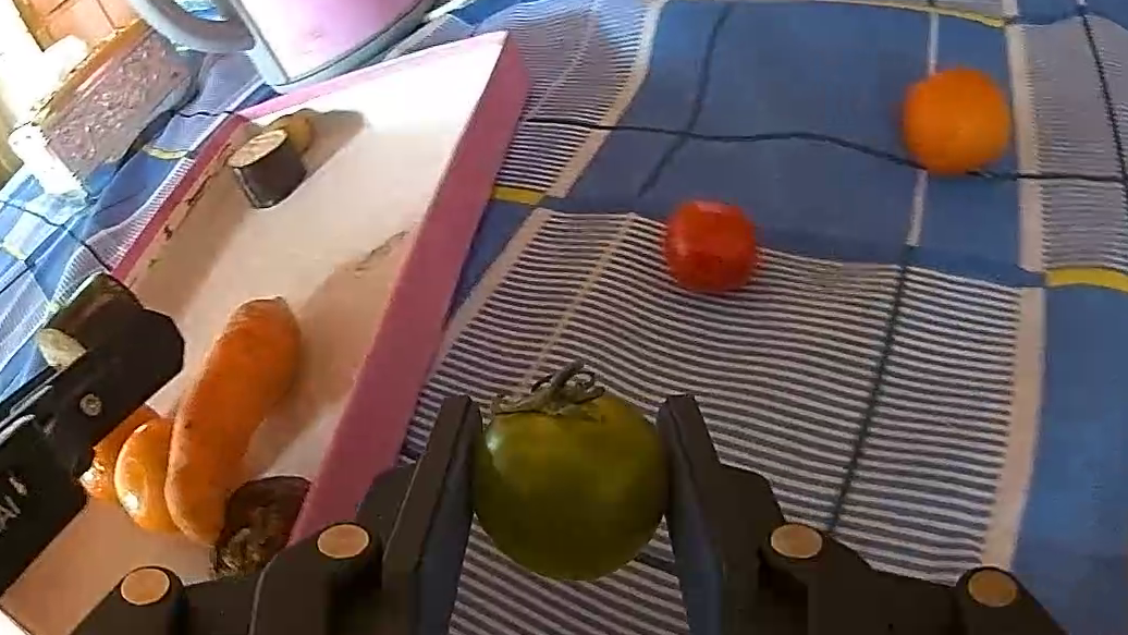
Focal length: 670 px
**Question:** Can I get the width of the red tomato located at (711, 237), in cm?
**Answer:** 2.8

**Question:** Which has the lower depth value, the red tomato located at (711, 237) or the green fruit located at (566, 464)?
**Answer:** green fruit

